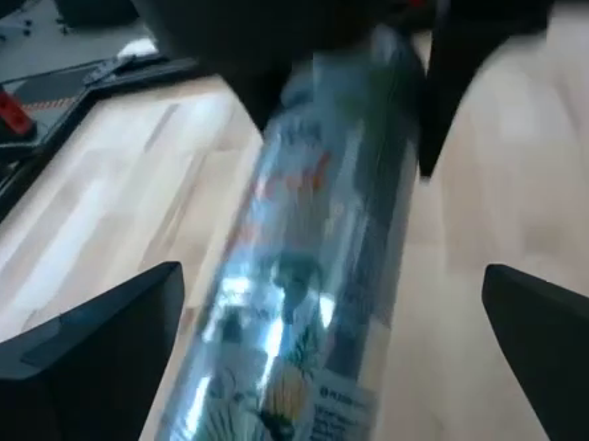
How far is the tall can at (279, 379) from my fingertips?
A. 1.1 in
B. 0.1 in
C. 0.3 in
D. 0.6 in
A
